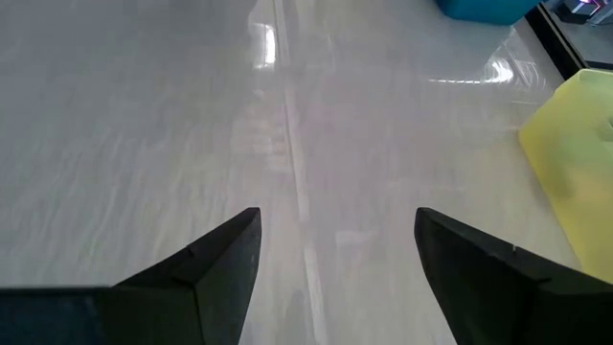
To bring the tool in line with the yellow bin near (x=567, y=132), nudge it right.
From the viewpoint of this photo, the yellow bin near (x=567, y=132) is 0.243 m away.
